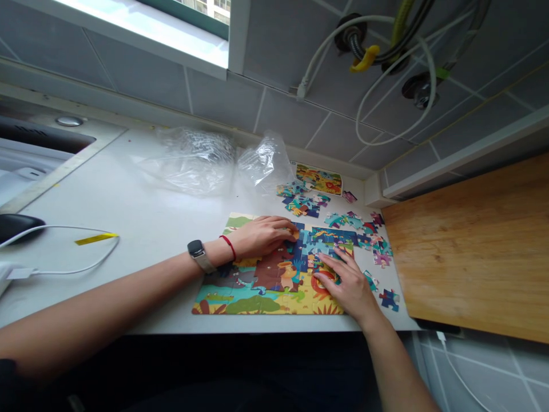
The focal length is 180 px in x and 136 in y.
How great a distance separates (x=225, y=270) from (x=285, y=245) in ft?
0.416

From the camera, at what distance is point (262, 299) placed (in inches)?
13.28

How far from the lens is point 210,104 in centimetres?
41.8

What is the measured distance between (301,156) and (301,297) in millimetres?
481

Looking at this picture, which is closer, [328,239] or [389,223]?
[328,239]

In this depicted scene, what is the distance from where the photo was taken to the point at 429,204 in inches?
15.47

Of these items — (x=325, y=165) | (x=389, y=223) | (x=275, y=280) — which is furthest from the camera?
(x=325, y=165)

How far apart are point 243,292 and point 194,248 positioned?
140 mm

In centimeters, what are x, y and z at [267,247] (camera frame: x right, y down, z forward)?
(-1.1, 10.3, 34.4)

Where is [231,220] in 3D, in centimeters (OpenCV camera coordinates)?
(-8.8, 4.1, 40.3)

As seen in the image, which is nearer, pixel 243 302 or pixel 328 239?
pixel 243 302

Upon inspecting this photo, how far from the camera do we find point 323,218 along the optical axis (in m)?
0.463

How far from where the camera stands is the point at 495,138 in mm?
249

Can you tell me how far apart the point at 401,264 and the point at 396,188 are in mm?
259

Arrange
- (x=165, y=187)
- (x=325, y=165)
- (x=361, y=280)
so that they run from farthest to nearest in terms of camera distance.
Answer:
1. (x=325, y=165)
2. (x=165, y=187)
3. (x=361, y=280)

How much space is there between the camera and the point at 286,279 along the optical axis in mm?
360

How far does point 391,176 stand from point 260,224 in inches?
17.00

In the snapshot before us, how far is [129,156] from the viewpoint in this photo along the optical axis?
0.418 metres

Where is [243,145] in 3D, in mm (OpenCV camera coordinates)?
(-79, -213, 478)

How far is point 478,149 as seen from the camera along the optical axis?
27.3 centimetres

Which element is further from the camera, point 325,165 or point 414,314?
point 325,165

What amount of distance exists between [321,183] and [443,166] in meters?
0.294

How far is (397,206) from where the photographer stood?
48.1cm
